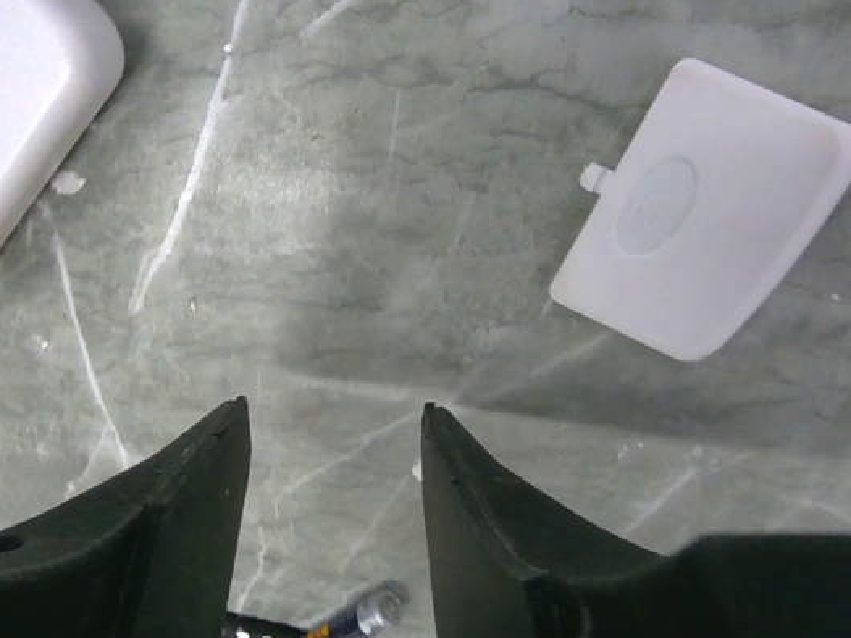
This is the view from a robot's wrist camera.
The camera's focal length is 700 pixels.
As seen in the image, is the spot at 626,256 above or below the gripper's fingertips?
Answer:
above
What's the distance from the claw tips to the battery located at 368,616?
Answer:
3 in
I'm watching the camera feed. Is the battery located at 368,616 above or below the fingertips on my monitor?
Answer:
below
